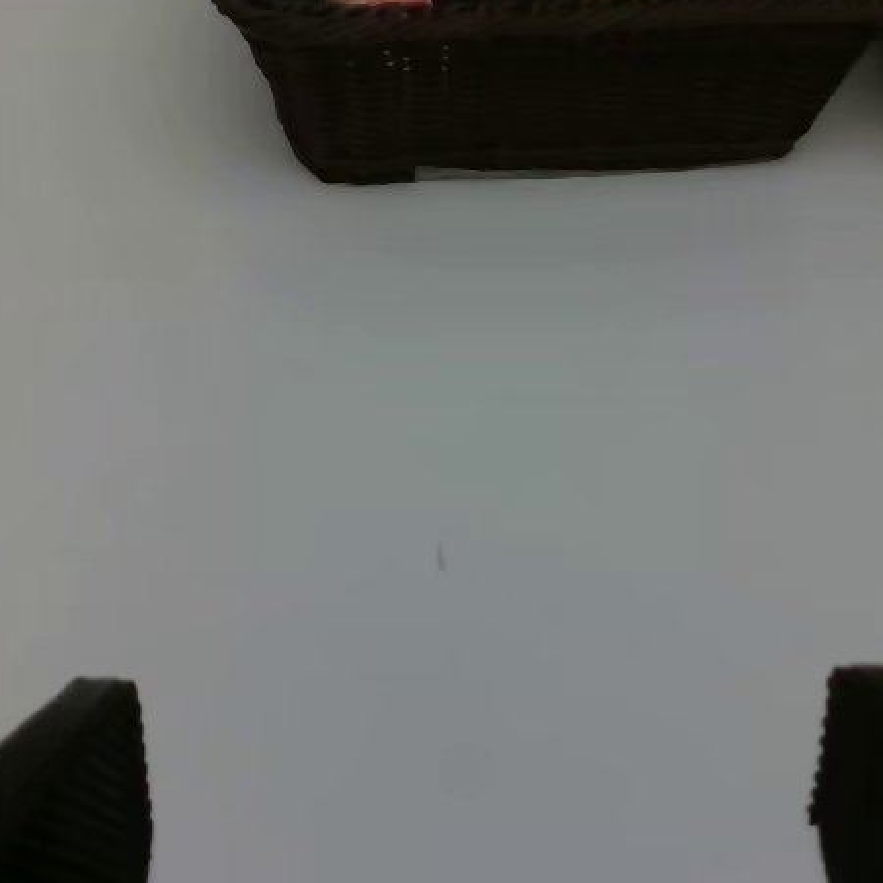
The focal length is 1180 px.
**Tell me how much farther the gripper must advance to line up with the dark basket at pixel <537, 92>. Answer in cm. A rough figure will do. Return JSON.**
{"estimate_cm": 42}

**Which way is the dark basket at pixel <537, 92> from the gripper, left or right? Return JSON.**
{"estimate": "right"}

